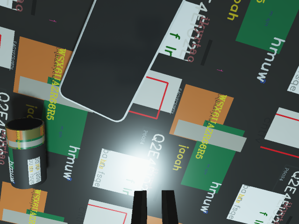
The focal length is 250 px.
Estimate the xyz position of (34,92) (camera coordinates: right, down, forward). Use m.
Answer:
(-0.111, -0.019, 0.238)

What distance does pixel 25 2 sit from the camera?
0.700 feet

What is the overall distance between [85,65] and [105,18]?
0.044m

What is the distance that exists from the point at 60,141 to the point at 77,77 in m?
0.073

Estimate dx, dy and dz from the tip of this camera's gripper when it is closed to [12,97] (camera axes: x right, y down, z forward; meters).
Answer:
(-0.135, -0.050, 0.140)

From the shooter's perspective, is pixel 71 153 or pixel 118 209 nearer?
pixel 71 153

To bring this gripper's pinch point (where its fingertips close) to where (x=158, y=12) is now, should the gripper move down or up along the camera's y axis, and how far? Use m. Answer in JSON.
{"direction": "up", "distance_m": 0.120}

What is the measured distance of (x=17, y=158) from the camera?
0.224m

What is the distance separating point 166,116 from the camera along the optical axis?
24.6cm

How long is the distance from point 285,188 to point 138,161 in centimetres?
16.6

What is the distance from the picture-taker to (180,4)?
8.13 inches

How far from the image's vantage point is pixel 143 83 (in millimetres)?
236

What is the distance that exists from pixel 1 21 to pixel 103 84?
105 millimetres

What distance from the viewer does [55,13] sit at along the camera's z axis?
0.216 m

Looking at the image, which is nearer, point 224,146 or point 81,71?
point 81,71

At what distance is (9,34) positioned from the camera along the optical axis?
222mm

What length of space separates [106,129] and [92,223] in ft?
0.392

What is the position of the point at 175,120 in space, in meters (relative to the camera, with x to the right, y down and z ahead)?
(0.026, 0.008, 0.247)

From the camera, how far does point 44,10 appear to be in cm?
21.6

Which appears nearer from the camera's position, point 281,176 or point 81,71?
point 81,71

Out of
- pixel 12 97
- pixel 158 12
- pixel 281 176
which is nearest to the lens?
pixel 158 12

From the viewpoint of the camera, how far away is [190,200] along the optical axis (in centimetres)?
27.8

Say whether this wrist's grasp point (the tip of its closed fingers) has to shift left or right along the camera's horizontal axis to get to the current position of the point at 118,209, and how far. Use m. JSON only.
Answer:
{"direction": "left", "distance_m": 0.037}

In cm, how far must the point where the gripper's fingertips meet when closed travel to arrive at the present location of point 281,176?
22.2

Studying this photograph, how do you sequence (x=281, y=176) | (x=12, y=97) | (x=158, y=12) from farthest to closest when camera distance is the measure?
(x=281, y=176) > (x=12, y=97) > (x=158, y=12)

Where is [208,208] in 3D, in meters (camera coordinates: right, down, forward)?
(0.067, 0.110, 0.281)

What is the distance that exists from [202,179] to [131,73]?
5.48 inches
